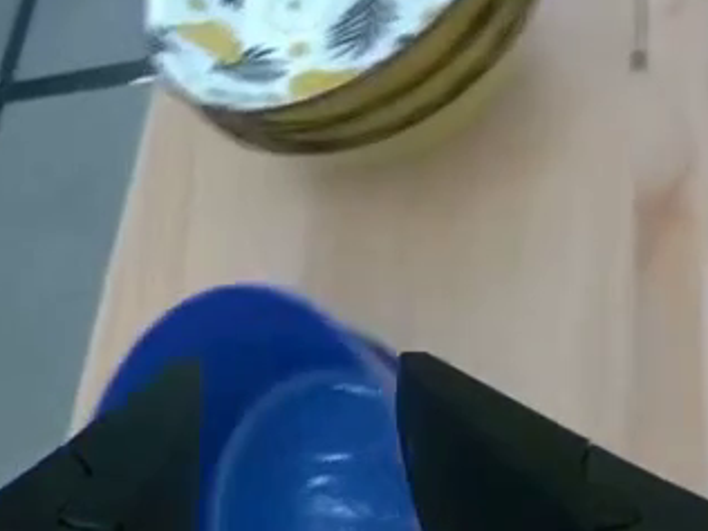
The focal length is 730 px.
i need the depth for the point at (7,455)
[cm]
146.0 cm

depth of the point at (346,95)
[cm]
19.9 cm

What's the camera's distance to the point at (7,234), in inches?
68.0 in

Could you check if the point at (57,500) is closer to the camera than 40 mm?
no

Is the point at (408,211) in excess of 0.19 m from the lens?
yes

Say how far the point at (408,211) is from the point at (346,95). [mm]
74 mm

